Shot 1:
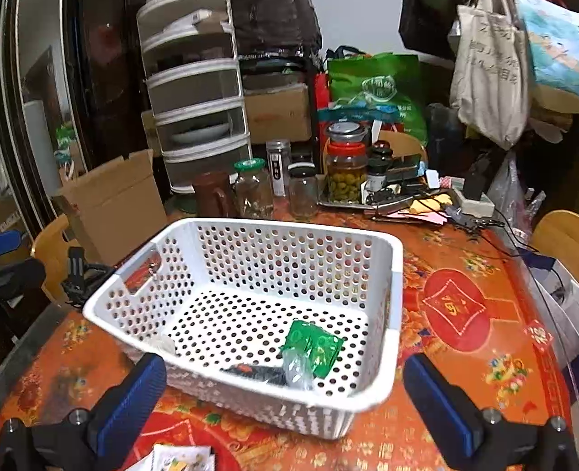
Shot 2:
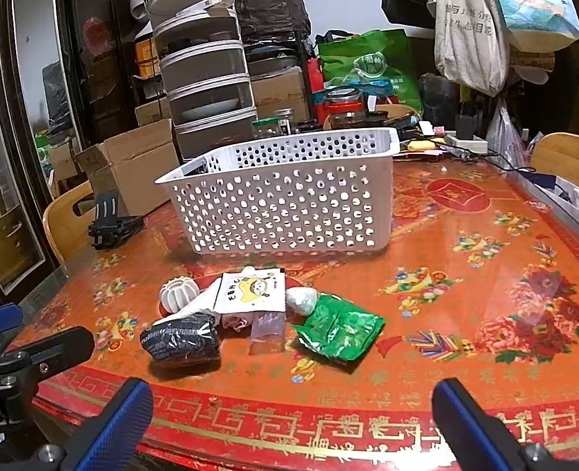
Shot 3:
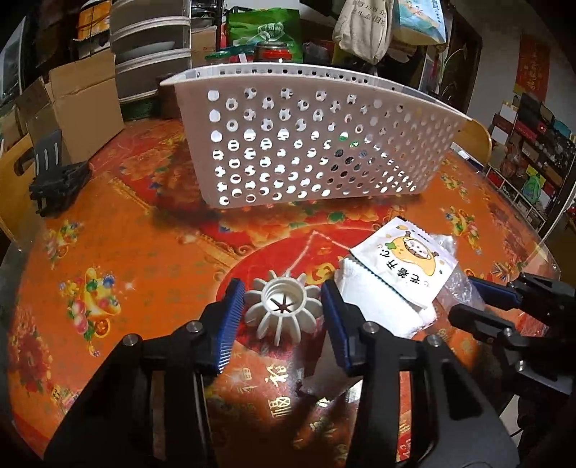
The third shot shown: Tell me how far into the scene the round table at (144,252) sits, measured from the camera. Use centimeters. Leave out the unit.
18.8

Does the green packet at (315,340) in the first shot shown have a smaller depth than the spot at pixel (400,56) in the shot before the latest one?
yep

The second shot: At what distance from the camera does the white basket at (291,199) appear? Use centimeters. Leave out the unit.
37.8

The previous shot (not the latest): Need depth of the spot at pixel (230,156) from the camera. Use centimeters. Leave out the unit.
60.4

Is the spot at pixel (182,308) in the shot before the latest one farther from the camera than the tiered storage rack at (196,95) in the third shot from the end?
nope

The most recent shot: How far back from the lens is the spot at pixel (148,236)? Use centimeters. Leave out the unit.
20.2

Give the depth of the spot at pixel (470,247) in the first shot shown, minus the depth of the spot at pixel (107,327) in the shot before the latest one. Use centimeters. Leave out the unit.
14.5

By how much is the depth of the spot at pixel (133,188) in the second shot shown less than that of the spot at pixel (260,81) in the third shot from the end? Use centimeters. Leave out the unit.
27.7

